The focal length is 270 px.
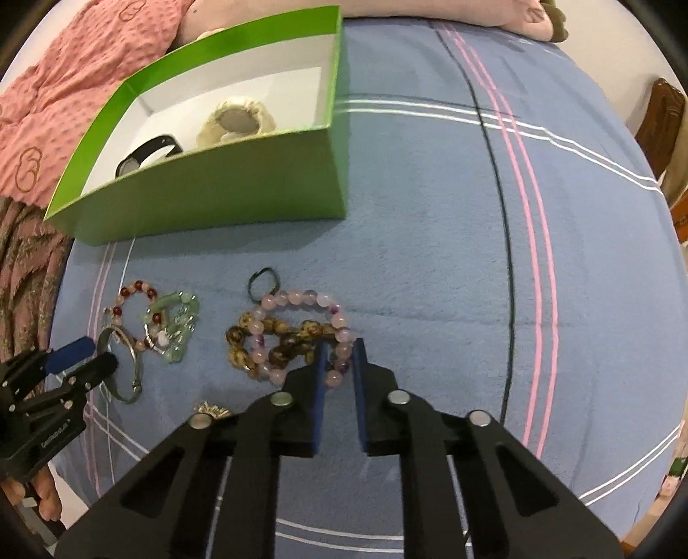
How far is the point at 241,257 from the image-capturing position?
159 millimetres

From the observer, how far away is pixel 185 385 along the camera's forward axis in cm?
14.0

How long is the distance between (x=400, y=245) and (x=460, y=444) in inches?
4.39

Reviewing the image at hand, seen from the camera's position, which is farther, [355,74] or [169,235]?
[355,74]

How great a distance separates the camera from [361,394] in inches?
3.35

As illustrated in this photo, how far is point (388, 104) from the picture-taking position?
0.184 meters

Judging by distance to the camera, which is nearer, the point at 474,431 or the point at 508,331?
the point at 474,431

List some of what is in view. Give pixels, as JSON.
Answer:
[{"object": "black band", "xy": [145, 152]}, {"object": "pink bead bracelet", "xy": [300, 296]}, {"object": "brown bead bracelet", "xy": [280, 326]}]

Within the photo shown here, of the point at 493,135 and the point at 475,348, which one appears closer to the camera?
the point at 475,348

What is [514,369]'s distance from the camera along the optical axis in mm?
121

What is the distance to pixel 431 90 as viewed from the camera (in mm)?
186

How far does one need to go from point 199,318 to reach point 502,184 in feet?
0.741

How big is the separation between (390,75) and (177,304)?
0.893 ft

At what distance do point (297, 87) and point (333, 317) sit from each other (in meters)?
0.218

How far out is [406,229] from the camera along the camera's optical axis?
0.498 feet

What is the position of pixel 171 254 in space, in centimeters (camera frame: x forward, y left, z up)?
(16.8, 12.5, 2.0)

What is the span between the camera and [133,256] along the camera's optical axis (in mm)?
174

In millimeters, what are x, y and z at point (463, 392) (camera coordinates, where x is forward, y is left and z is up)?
(122, -66, -60)
